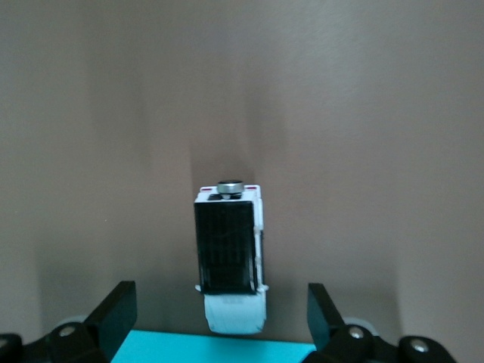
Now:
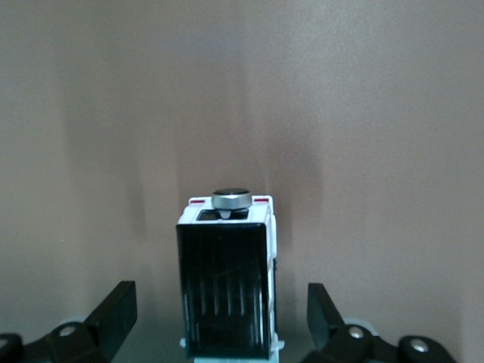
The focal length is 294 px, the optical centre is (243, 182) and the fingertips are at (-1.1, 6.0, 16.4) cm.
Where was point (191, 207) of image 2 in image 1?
[202, 193]
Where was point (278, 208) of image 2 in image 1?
[264, 194]
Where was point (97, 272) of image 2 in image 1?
[124, 249]
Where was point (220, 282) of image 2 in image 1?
[223, 241]
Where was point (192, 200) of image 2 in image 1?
[202, 188]
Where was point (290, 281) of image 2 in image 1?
[273, 247]
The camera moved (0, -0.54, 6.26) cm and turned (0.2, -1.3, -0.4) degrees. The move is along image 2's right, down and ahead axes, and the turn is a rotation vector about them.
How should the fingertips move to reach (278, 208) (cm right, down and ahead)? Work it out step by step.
In image 1: (264, 194)
Lens distortion: small
With the camera's turn undone = (264, 194) rotated by (-0.2, 1.3, 0.4) degrees = (271, 195)
Disparity in y = 195 - 208 = -13 px
Pixels from centre = 195 - 182 = 13 px
Depth = (focal length * move down - pixels from centre * move ahead) / disparity = (294 * (-0.54) - 13 * 6.26) / (-13) = (-158.76 - 81.38) / (-13) = -240.14 / (-13) = 18.5 cm
Right of the camera = (x - centre x) * depth / focal length = (278 - 243) * 18.5 / 294 = 2.2 cm
Down from the camera = (y - centre y) * depth / focal length = (208 - 182) * 18.5 / 294 = 1.6 cm
From the fingertips = (right, down, depth) - fingertips = (2.2, 1.6, 18.5) - (-1.1, 6.0, 16.4) = (3.3, -4.4, 2.1) cm
Would the fingertips close on that exact spot? no
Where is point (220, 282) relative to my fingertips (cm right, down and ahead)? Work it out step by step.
In image 1: (223, 241)
Lens distortion: small
With the camera's turn undone = (223, 241) rotated by (-0.2, 1.3, 0.4) degrees = (229, 242)
Disparity in y = 242 - 282 = -40 px
Pixels from centre = 242 - 182 = 60 px
Depth = (focal length * move down - pixels from centre * move ahead) / disparity = (294 * (-0.54) - 60 * 6.26) / (-40) = (-158.76 - 375.6) / (-40) = -534.36 / (-40) = 13.4 cm
Right of the camera = (x - centre x) * depth / focal length = (220 - 243) * 13.4 / 294 = -1.0 cm
Down from the camera = (y - centre y) * depth / focal length = (282 - 182) * 13.4 / 294 = 4.6 cm
From the fingertips = (right, down, depth) - fingertips = (-1.0, 4.6, 13.4) - (-1.1, 6.0, 16.4) = (0.1, -1.4, -3.0) cm
Would the fingertips close on that exact spot? maybe
